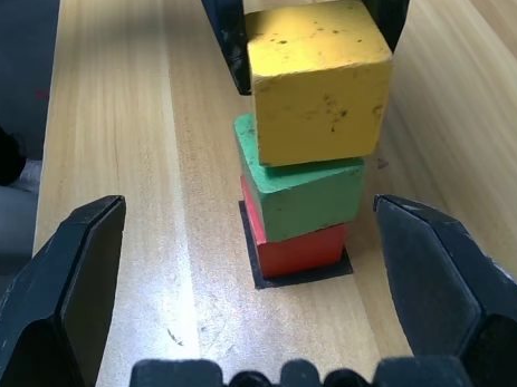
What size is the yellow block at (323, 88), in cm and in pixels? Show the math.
True size ≈ 5.2 cm
Opposite edges: (315, 5), (331, 159)
Size in pixels = sqrt((331 - 315)^2 + (159 - 5)^2) = 155 px
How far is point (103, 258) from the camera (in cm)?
10.6
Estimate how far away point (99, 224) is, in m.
0.106
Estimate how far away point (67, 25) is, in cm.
37.3
